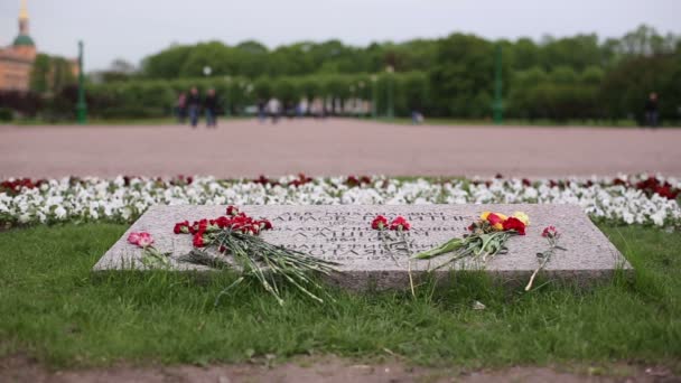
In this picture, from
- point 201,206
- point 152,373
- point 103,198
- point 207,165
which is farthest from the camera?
point 207,165

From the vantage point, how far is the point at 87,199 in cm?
785

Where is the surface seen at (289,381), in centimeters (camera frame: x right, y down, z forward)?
(-23, 87, 344)

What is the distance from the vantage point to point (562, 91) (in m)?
64.4

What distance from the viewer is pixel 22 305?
14.1 feet

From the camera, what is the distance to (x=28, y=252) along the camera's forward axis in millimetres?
5660

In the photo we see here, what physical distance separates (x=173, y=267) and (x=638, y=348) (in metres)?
2.67

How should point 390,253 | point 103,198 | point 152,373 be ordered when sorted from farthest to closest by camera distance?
point 103,198 → point 390,253 → point 152,373

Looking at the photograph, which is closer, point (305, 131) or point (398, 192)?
point (398, 192)

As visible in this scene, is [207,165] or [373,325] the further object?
[207,165]

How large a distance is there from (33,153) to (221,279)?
13182 mm

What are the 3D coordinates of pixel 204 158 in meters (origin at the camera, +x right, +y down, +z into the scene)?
(-2.73, -0.66, 15.10)

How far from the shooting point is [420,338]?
13.0ft

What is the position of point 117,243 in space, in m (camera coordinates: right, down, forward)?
(-1.50, 0.35, 5.05)

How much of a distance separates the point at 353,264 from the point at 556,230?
1.55m

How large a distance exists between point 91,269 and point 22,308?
0.69 meters

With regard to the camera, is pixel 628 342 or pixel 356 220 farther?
pixel 356 220

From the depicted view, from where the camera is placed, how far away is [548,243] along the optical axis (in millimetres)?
5020

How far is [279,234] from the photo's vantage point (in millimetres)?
5188

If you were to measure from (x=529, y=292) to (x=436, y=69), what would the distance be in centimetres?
7583

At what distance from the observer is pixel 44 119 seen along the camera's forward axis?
48281 mm

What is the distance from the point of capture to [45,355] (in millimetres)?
3586

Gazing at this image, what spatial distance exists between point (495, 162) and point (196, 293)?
1043 centimetres
